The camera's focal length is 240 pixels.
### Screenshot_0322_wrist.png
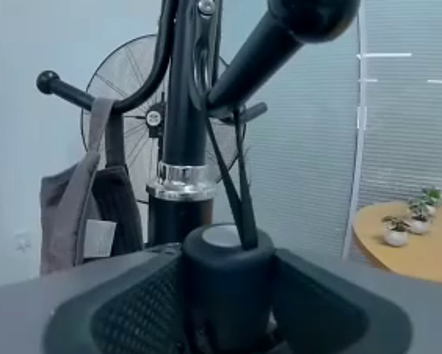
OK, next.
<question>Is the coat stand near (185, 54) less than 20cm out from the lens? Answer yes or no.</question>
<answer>Yes.</answer>
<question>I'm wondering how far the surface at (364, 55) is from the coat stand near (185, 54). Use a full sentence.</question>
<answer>Taking depth into account, the coat stand near (185, 54) and the surface at (364, 55) are 132.2cm apart.</answer>
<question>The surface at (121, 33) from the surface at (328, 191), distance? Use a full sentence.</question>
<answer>The straight-line distance between the surface at (121, 33) and the surface at (328, 191) is 162.3cm.</answer>
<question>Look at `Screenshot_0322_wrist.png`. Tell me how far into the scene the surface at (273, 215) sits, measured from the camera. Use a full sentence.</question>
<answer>The surface at (273, 215) lies at roughly 148.8cm from the camera.</answer>
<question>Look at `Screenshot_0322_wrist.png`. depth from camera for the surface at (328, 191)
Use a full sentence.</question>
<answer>The camera sees the surface at (328, 191) at a depth of 128.3cm.</answer>
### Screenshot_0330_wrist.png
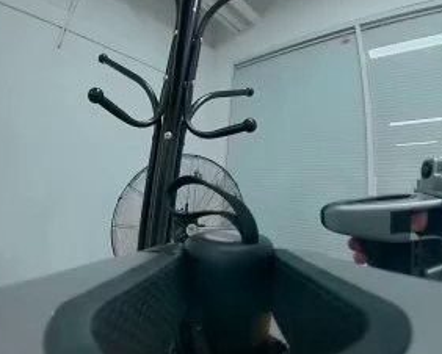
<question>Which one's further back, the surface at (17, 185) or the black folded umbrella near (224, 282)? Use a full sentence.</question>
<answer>Of the surface at (17, 185) and the black folded umbrella near (224, 282), the more distant from the viewpoint is the surface at (17, 185).</answer>
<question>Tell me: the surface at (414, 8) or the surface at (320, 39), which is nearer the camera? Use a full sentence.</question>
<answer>Depth-wise, of the surface at (414, 8) and the surface at (320, 39), the nearer is the surface at (414, 8).</answer>
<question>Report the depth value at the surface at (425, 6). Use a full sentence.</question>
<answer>The distance between the camera and the surface at (425, 6) comes out to 91.6cm.</answer>
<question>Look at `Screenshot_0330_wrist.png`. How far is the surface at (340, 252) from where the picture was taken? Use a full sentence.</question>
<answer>Seen from the camera, the surface at (340, 252) lies at a depth of 128.0cm.</answer>
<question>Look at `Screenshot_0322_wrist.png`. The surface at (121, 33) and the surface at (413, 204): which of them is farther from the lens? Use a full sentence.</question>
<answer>Between the surface at (413, 204) and the surface at (121, 33), the one that lies farther from the camera is the surface at (121, 33).</answer>
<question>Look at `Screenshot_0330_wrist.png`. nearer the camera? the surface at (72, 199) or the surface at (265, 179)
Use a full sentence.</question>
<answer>Of the surface at (72, 199) and the surface at (265, 179), the lower depth value goes to the surface at (72, 199).</answer>
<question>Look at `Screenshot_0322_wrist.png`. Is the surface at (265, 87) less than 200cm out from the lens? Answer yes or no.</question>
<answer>Yes.</answer>
